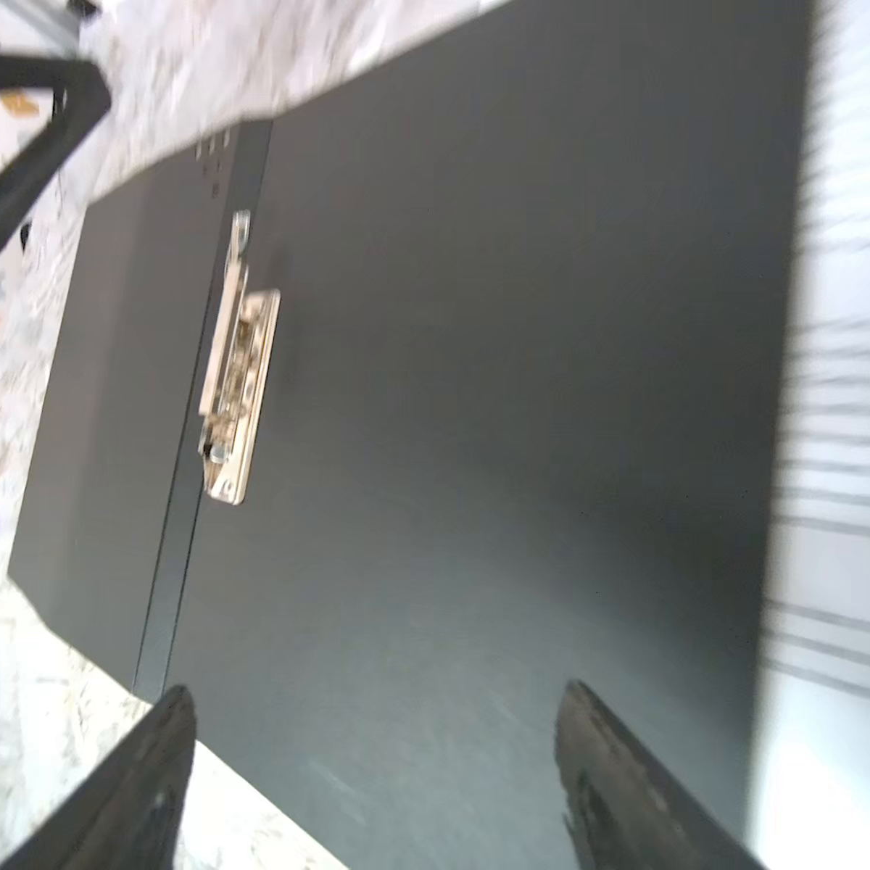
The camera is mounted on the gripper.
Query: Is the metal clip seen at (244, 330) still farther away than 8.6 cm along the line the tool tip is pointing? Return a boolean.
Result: True
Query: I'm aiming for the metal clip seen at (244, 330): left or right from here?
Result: Left.
